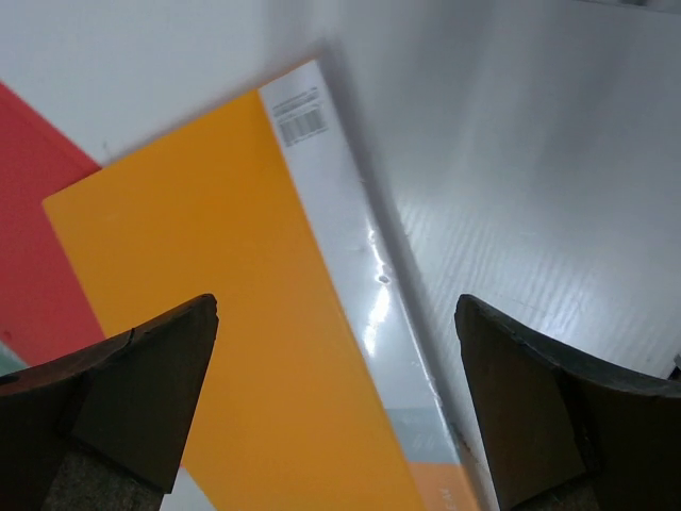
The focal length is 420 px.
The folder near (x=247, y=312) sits 10.5 inches from the camera.
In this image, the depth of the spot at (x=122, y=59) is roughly 9.0 inches.
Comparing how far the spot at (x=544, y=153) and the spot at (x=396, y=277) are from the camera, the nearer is the spot at (x=544, y=153).
